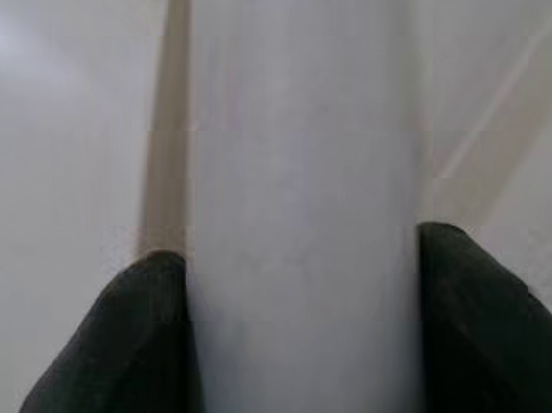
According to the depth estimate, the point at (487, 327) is 69 mm from the camera.
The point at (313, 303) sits 74 mm from the camera.
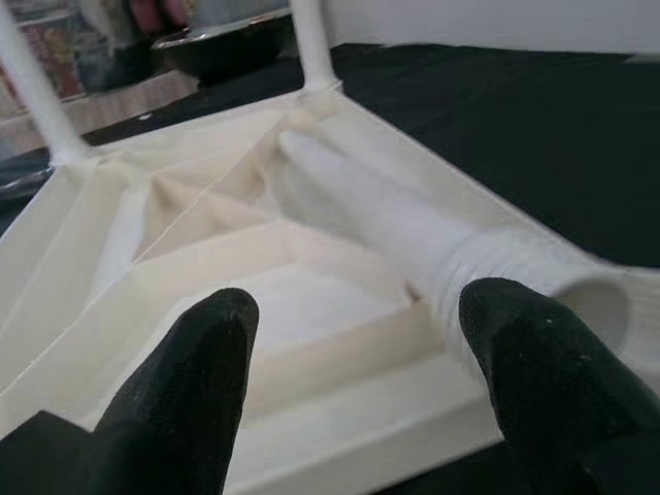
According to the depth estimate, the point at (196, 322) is 80 mm from the camera.
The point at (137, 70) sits 1002 mm from the camera.
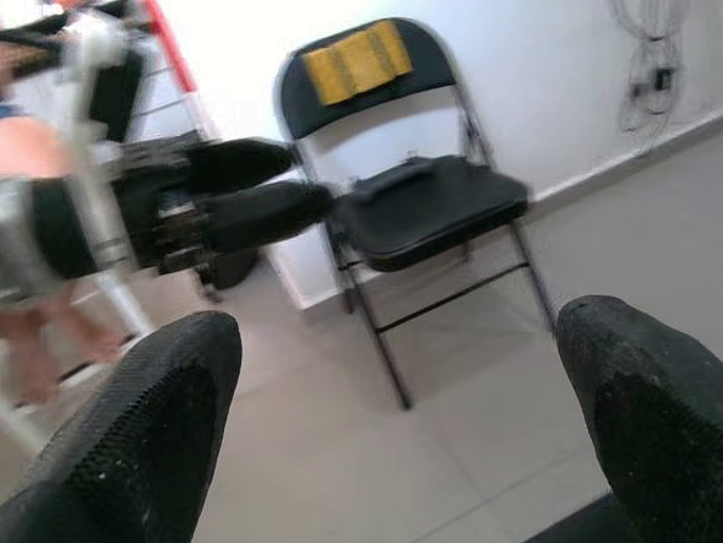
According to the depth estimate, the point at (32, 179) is 198 mm from the camera.
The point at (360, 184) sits 1171 mm from the camera.
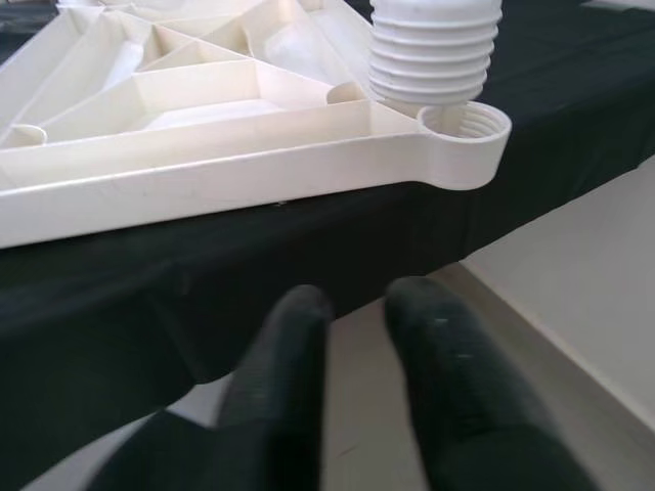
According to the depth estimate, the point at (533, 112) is 280 mm from the camera.
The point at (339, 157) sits 211 mm from the camera.
